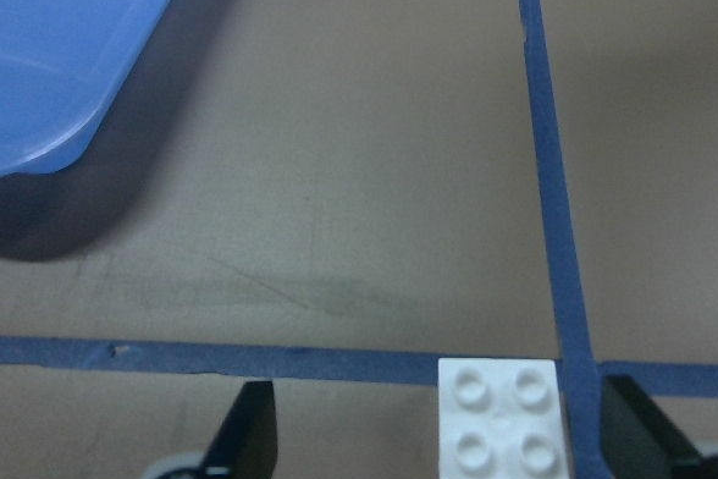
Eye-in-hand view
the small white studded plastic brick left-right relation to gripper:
right
